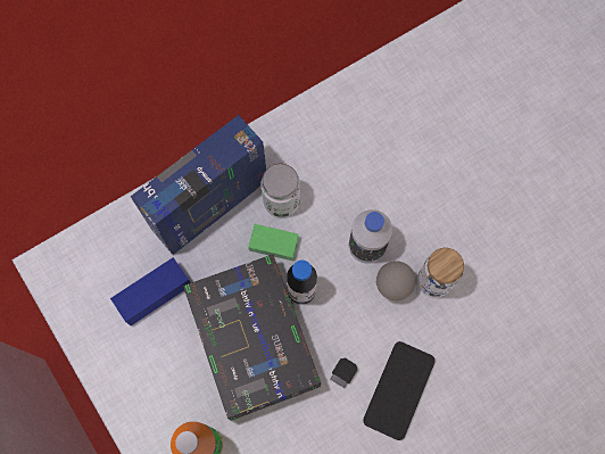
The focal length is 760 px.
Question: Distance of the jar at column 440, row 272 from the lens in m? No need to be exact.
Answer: 1.2 metres

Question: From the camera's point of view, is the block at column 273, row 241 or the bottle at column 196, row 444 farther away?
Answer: the block

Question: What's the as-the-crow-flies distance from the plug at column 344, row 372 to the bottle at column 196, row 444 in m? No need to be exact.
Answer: 0.3 metres

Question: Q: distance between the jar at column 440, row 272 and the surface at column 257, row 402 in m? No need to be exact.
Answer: 0.4 metres

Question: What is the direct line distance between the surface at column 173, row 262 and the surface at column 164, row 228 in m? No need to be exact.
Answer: 0.1 metres

